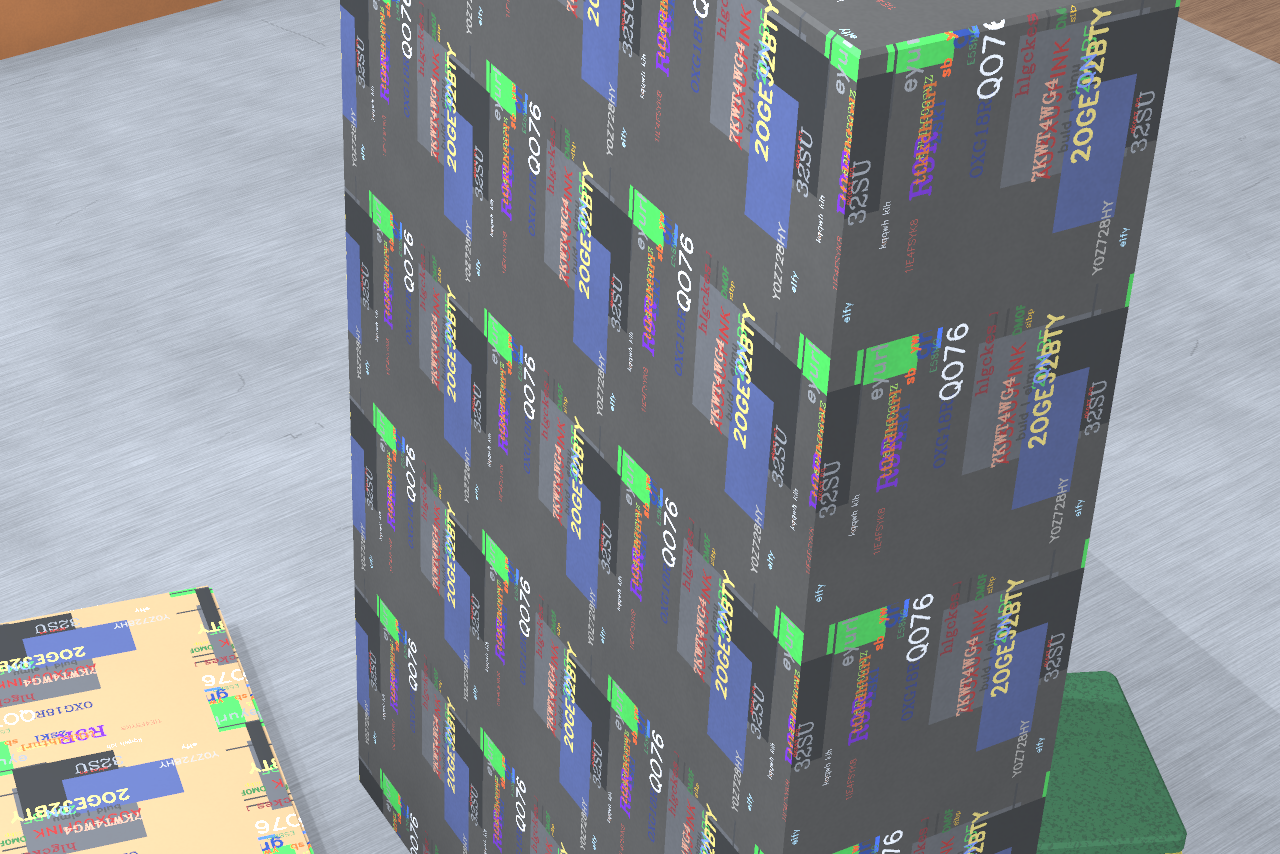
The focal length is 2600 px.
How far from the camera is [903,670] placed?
458 mm

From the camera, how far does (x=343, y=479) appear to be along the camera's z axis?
2.580 ft

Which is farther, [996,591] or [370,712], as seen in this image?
[370,712]

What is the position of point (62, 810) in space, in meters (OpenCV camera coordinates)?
(-0.141, 0.094, 0.635)

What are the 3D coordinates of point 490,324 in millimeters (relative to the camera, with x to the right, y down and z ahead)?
(-30, -21, 524)

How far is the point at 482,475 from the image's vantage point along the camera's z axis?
0.547 m

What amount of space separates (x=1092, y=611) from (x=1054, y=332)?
327 millimetres

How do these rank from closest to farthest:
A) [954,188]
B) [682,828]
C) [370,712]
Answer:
[954,188]
[682,828]
[370,712]

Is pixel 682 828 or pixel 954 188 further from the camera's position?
pixel 682 828

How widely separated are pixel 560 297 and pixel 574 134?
36mm

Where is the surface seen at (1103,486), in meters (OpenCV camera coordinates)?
(0.143, 0.018, 0.800)

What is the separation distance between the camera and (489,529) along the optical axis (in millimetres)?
551

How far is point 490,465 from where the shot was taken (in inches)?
21.34

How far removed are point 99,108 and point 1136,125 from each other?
63.7cm

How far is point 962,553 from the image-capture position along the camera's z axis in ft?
1.477

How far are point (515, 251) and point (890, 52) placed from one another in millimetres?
137

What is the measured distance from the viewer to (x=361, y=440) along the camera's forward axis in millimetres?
607

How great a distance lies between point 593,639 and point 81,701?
20.5cm

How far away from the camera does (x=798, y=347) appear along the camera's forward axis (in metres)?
0.417

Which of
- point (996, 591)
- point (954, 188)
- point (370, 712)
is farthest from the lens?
point (370, 712)

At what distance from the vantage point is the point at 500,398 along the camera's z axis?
52.9 cm

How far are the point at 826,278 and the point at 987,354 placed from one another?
0.125ft

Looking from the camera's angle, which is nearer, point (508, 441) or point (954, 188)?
point (954, 188)
